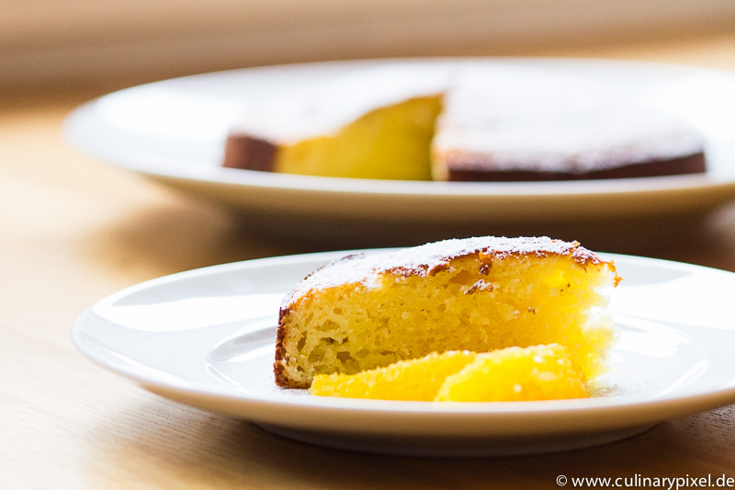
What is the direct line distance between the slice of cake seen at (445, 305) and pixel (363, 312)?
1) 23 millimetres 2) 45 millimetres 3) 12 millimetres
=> 1)
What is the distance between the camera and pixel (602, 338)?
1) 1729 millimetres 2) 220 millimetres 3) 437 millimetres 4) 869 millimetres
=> 3)
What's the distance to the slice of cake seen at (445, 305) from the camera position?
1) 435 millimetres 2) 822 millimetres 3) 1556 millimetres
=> 1)
